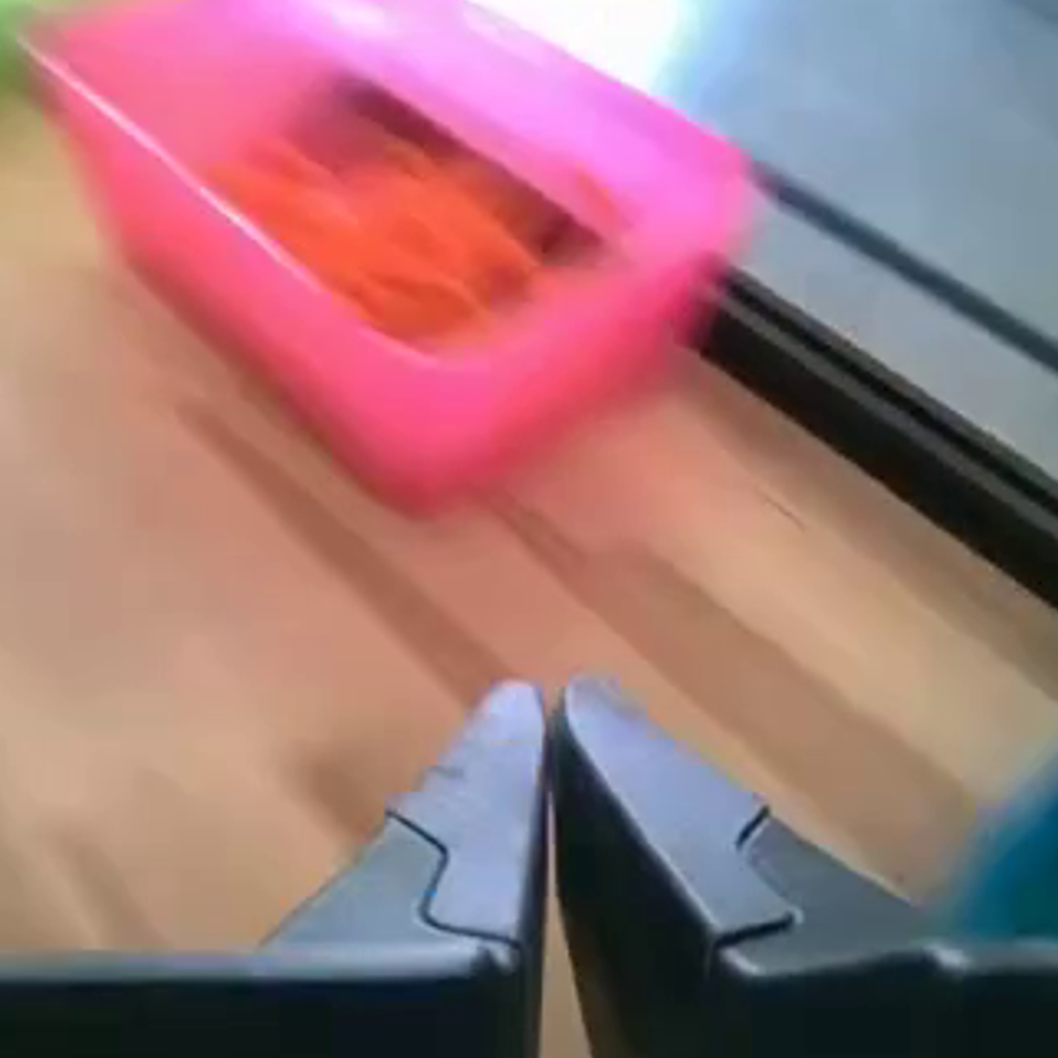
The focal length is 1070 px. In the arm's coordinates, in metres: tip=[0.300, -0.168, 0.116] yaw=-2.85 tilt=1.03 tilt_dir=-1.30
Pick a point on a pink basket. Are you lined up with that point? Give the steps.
Pink basket: pixel (185, 70)
Where the gripper would land if lowered vertically: (478, 1045)
Error right in the picture ≈ -0.097 m
Error up in the picture ≈ 0.280 m
Picture right, in the arm's axes = (cos(yaw), sin(yaw)) = (cos(-2.85), sin(-2.85)) = (-0.958, -0.287)
Picture up, in the arm's axes = (-sin(yaw), cos(yaw)) = (0.287, -0.958)
Move = error right · picture right + error up · picture up = -0.097 · (-0.958, -0.287) + 0.280 · (0.287, -0.958) = (0.173, -0.240) m
Goal = tip + move = (0.300, -0.168) + (0.173, -0.240) = (0.473, -0.408) m
Distance to move = √(0.173² + (-0.240)²) = 0.296 m
Lined up (within 0.02 m)? 0.296 ≥ 0.02, so no
